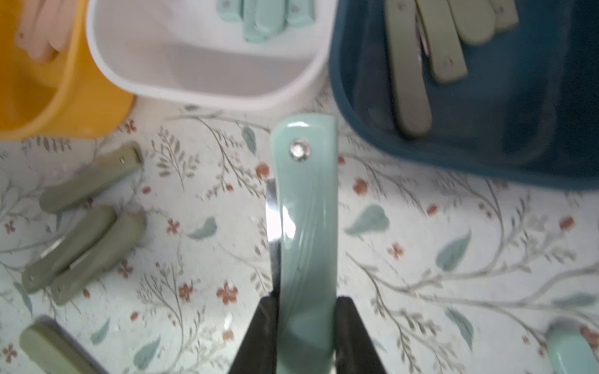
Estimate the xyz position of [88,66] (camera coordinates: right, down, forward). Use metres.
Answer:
(-0.143, -0.077, 0.174)

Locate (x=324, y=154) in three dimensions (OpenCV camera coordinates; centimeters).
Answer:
(0.8, -1.0, 8.6)

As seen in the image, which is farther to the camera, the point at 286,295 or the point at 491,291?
the point at 491,291

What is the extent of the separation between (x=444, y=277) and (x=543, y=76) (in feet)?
0.482

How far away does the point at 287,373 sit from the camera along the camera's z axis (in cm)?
8.8

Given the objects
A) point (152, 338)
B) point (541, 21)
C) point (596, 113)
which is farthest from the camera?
point (152, 338)

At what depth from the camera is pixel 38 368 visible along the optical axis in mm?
246

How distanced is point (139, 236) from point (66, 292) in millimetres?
76

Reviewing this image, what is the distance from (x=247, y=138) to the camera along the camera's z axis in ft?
0.699

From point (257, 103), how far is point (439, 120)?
13.1 cm

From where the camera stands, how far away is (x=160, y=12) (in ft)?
0.674

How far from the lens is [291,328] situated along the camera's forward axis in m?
0.089

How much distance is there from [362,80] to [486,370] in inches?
8.12

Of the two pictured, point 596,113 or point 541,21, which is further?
point 541,21

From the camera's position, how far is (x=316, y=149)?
0.086 m

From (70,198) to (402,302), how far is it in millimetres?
285

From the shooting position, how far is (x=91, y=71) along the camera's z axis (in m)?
0.178

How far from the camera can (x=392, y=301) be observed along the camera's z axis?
0.192 metres

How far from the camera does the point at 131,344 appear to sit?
0.754 feet

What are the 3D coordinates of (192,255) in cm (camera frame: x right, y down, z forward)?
(-8.8, 5.1, 22.1)

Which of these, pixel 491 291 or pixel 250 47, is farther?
pixel 250 47

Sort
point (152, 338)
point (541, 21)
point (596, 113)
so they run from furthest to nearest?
point (152, 338) > point (541, 21) > point (596, 113)

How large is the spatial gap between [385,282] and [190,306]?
0.510 ft
